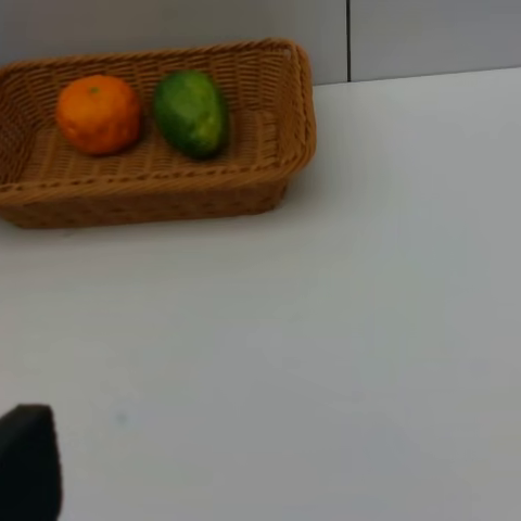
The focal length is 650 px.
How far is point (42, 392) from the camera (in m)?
0.43
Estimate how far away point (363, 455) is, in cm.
38.2
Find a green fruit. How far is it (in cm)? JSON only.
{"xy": [191, 111], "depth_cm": 55.6}
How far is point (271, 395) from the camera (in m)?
0.42
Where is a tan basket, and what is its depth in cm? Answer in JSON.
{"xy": [130, 202], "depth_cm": 50.2}
